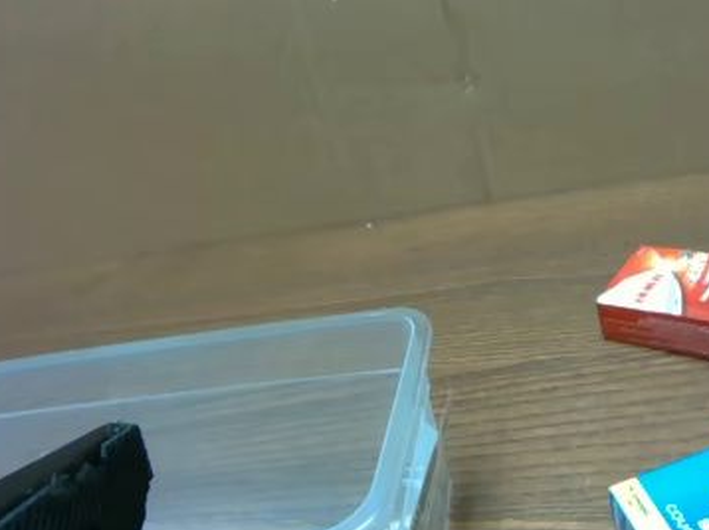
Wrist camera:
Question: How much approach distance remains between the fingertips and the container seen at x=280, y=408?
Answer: 20.3 cm

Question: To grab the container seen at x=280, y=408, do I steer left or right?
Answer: left

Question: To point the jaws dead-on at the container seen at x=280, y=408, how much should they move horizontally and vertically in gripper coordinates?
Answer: 9.0 cm left, 16.4 cm down

